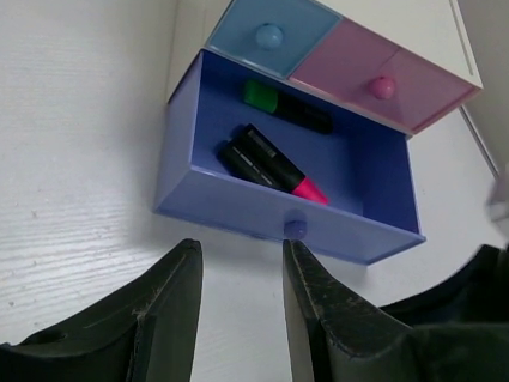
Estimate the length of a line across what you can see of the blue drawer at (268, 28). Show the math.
Actual size ~ 7.2 cm
Edge pixels: (228, 6), (309, 51)
Size in pixels = sqrt((309 - 228)**2 + (51 - 6)**2) = 93 px
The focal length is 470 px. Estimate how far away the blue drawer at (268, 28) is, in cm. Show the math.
Distance from the camera = focal length * actual size / size in pixels = 470 * 7.2 / 93 = 36.4 cm
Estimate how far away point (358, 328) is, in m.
0.077
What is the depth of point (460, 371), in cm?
3.2
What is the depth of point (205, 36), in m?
0.357
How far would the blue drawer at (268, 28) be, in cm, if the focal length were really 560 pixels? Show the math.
Distance from the camera = focal length * actual size / size in pixels = 560 * 7.2 / 93 = 43.4 cm
